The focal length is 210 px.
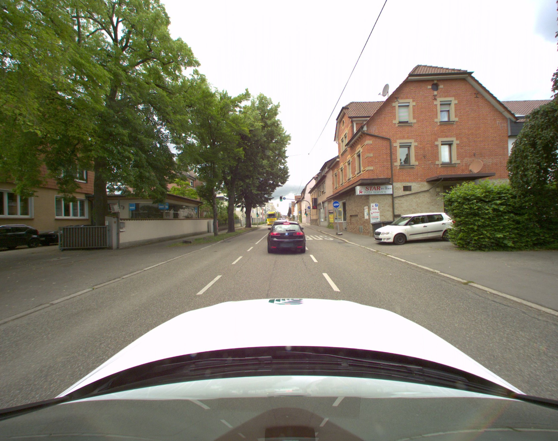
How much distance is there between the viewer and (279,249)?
918cm

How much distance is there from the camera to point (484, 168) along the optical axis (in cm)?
1487

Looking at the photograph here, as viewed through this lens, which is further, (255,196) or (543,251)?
(255,196)

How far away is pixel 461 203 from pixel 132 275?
39.2 feet

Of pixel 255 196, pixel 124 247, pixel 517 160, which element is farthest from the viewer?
pixel 255 196

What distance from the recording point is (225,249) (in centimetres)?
1174

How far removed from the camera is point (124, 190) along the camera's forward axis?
16.4m

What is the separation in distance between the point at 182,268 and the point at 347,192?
1536 cm

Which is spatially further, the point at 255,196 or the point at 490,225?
the point at 255,196

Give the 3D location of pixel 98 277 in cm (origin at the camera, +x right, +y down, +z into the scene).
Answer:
(-560, 176, 636)

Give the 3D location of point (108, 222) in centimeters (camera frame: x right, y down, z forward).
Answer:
(-992, 21, 1190)

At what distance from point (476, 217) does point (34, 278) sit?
14.8 meters

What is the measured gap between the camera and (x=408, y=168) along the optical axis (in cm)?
1492

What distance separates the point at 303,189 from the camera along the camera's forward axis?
62745mm

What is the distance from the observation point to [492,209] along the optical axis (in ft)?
25.5

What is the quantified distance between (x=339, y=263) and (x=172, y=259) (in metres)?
7.16

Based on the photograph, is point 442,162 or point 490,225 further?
point 442,162

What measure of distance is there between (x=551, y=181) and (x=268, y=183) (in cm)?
3157

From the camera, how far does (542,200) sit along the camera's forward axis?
7.65 meters

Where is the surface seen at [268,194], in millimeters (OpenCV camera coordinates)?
(-2482, -4223, 35684)

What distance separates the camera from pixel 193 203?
90.6 ft

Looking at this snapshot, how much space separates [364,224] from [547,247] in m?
9.01

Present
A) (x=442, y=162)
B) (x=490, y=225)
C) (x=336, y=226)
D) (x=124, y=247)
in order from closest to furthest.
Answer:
(x=490, y=225) < (x=124, y=247) < (x=442, y=162) < (x=336, y=226)
